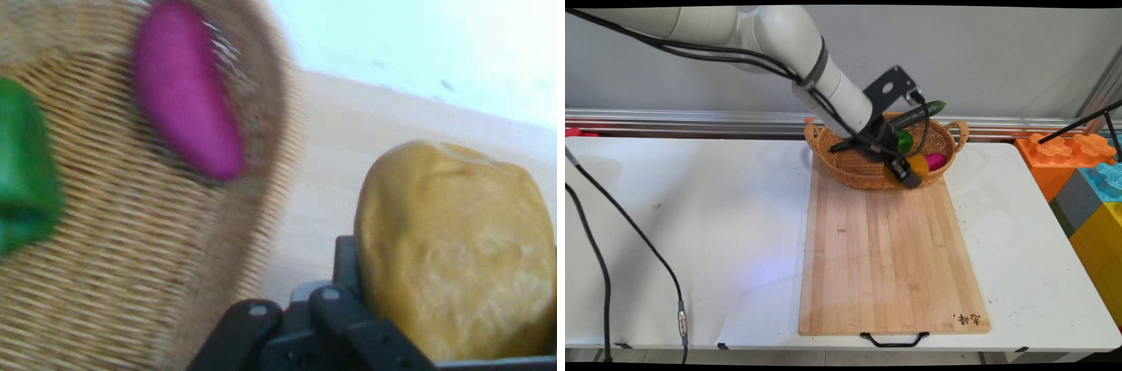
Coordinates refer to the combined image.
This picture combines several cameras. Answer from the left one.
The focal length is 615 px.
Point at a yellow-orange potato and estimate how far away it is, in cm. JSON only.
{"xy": [454, 247], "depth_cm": 14.2}
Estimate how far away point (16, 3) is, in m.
0.355
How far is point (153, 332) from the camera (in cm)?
31.5
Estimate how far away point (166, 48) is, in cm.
33.4
